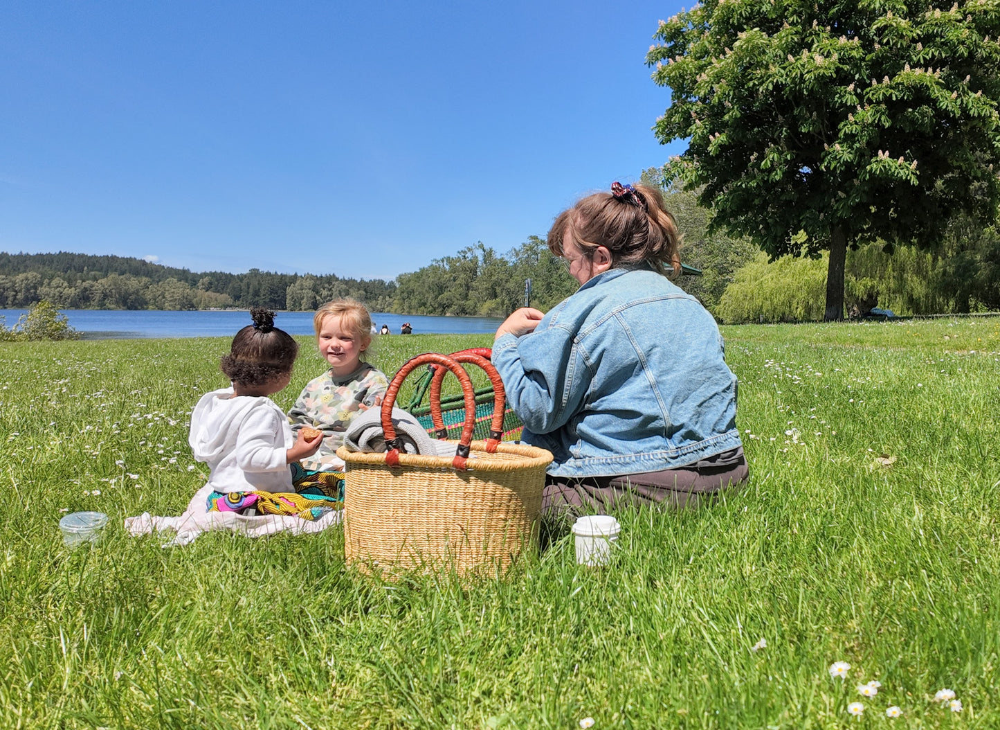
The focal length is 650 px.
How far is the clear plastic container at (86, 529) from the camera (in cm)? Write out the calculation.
Endpoints: (59, 523), (106, 523)
Physical size ≈ 20.1 cm
Size in pixels = 106 - 59 = 47 px
Depth = focal length × physical size / size in pixels = 650 × 20.1 / 47 = 278.0 cm
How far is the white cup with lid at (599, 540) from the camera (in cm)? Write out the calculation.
Endpoints: (596, 515), (596, 566)
Physical size ≈ 18.7 cm
Size in pixels = 566 - 515 = 51 px
Depth = focal length × physical size / size in pixels = 650 × 18.7 / 51 = 238.3 cm
